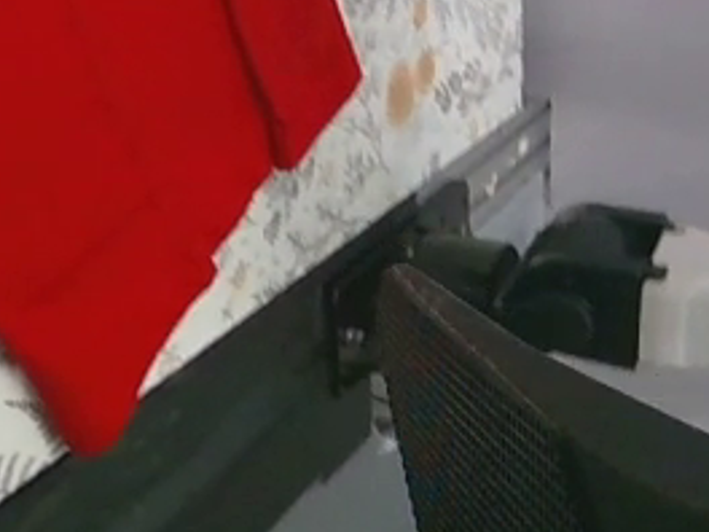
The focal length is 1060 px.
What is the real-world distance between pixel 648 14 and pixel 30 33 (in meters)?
0.600

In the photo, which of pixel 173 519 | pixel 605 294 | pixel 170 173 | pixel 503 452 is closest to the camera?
pixel 503 452

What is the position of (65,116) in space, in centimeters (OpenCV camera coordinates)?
(-10.2, -5.3, 36.2)

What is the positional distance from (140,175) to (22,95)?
0.245ft

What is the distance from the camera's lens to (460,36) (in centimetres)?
71.0

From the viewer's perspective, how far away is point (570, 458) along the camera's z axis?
8.4 centimetres

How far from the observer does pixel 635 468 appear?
0.268 feet

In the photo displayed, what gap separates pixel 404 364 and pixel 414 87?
535 millimetres

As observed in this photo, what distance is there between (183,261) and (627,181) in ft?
1.798

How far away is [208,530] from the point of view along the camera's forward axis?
1.641 feet

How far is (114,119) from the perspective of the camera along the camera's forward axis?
387 millimetres

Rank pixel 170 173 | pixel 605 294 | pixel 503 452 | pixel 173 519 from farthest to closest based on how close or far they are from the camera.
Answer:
pixel 605 294
pixel 173 519
pixel 170 173
pixel 503 452

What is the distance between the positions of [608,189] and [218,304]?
50.9 centimetres

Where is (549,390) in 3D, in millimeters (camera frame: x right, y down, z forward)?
(17, 11, 100)

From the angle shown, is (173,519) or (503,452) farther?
(173,519)

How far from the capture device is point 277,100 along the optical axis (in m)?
0.480

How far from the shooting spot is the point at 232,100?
460 millimetres

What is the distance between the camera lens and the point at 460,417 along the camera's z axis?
10.7 cm

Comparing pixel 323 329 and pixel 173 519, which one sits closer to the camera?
pixel 173 519

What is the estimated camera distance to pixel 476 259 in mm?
622

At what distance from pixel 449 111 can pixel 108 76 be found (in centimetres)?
36.2

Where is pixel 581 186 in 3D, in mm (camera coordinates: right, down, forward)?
(184, -68, 917)
